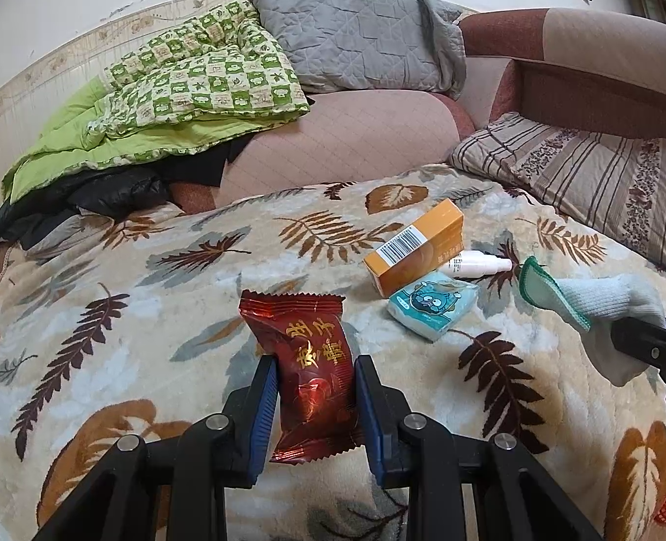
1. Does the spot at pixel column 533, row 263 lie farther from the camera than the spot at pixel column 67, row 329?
no
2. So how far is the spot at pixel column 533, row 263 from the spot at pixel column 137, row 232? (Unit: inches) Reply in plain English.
It's about 21.8 inches.
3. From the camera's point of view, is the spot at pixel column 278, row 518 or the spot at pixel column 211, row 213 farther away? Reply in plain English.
Farther: the spot at pixel column 211, row 213
